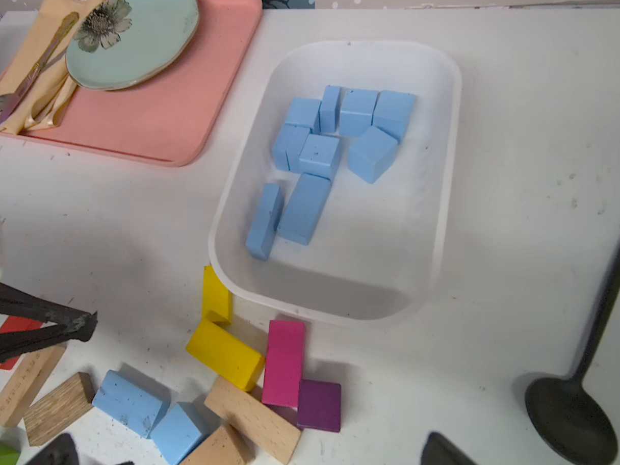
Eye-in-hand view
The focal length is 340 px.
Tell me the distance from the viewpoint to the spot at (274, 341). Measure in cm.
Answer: 27.0 centimeters
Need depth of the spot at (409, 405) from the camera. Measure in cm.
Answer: 26.2 centimeters
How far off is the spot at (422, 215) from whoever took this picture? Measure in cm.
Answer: 30.5 centimeters
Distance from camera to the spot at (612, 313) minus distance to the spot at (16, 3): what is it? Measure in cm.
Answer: -27.8 centimeters
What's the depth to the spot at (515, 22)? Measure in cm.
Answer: 41.8 centimeters
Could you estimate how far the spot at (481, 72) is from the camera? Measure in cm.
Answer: 39.4 centimeters
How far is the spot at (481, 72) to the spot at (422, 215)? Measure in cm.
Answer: 18.1 centimeters
